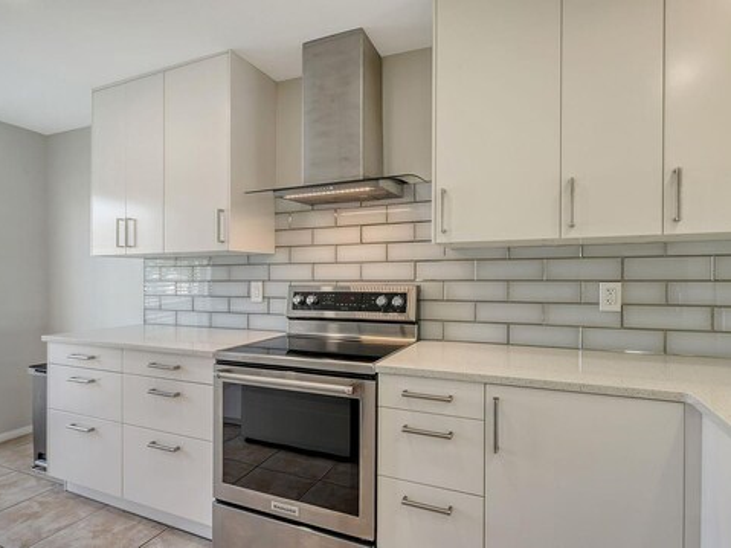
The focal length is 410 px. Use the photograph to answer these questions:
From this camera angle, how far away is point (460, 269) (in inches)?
79.6

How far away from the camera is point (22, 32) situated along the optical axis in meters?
1.93

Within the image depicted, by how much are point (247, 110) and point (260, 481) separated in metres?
1.86

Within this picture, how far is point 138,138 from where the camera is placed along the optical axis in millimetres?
2371

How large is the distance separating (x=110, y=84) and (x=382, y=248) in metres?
1.95

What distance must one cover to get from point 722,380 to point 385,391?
1.07 metres

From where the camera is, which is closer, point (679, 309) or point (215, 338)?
point (679, 309)

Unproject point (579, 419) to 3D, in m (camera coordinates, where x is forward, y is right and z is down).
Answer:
(1.28, 0.66, 0.45)

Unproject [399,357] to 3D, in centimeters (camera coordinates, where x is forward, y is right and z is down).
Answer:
(165, 13, 34)

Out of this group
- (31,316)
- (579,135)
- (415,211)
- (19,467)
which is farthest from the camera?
(31,316)

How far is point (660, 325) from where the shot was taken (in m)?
1.71

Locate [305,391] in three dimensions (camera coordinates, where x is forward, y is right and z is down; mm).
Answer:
(1607, -237, 464)

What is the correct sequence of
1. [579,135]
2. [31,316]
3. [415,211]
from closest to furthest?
[579,135] → [415,211] → [31,316]

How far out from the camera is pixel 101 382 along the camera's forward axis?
6.95 ft

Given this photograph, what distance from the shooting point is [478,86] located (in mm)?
1641

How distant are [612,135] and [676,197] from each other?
0.30 meters

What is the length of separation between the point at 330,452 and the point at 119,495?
51.7 inches

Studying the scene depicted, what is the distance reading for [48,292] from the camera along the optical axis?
3395 mm

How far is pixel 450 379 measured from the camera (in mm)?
1432

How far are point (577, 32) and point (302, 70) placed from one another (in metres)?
1.26

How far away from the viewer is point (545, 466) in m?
1.32

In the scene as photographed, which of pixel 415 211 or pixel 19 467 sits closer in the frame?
pixel 415 211

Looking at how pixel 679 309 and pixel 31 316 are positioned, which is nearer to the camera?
pixel 679 309
